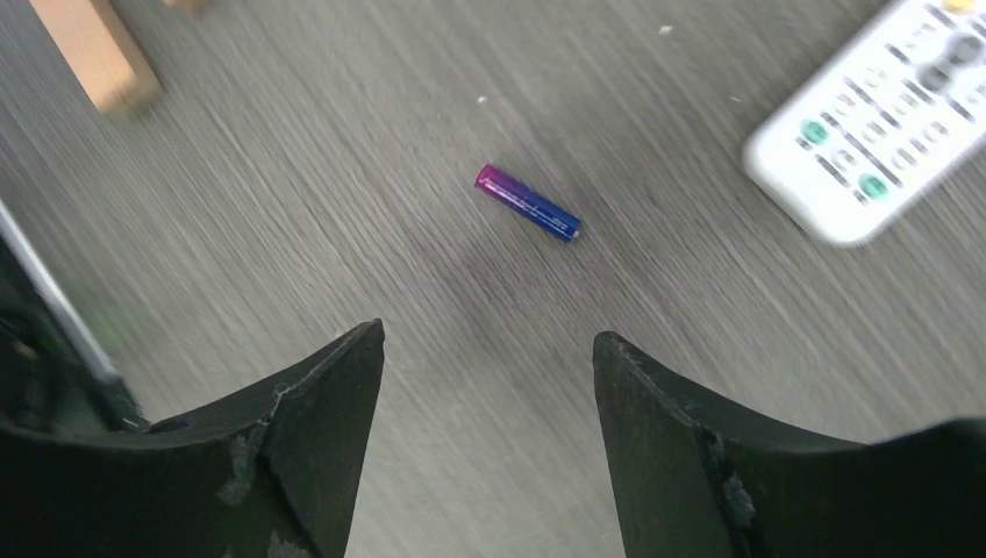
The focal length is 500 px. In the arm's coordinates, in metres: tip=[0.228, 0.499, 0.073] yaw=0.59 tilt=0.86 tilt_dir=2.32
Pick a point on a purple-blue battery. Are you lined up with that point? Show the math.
Purple-blue battery: pixel (494, 180)
Spot straight below the gripper: (513, 318)
Offset right in the picture ≈ -0.005 m
Offset up in the picture ≈ 0.053 m
Picture right, in the arm's axes = (cos(yaw), sin(yaw)) = (cos(0.59), sin(0.59)) = (0.831, 0.556)
Picture up, in the arm's axes = (-sin(yaw), cos(yaw)) = (-0.556, 0.831)
Move = offset right × picture right + offset up × picture up = -0.005 × (0.831, 0.556) + 0.053 × (-0.556, 0.831) = (-0.034, 0.041) m
New position = tip + move = (0.228, 0.499) + (-0.034, 0.041) = (0.194, 0.540) m
Length of the move = √((-0.034)² + 0.041²) = 0.053 m
Lined up (within 0.02 m)? 0.053 ≥ 0.02, so no
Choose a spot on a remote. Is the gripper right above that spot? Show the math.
Remote: pixel (871, 133)
Spot straight below the gripper: (513, 318)
Offset right in the picture ≈ 0.117 m
Offset up in the picture ≈ 0.064 m
Picture right, in the arm's axes = (cos(yaw), sin(yaw)) = (cos(0.59), sin(0.59)) = (0.831, 0.556)
Picture up, in the arm's axes = (-sin(yaw), cos(yaw)) = (-0.556, 0.831)
Move = offset right × picture right + offset up × picture up = 0.117 × (0.831, 0.556) + 0.064 × (-0.556, 0.831) = (0.062, 0.118) m
New position = tip + move = (0.228, 0.499) + (0.062, 0.118) = (0.290, 0.617) m
Length of the move = √(0.062² + 0.118²) = 0.133 m
Lined up (within 0.02 m)? 0.133 ≥ 0.02, so no
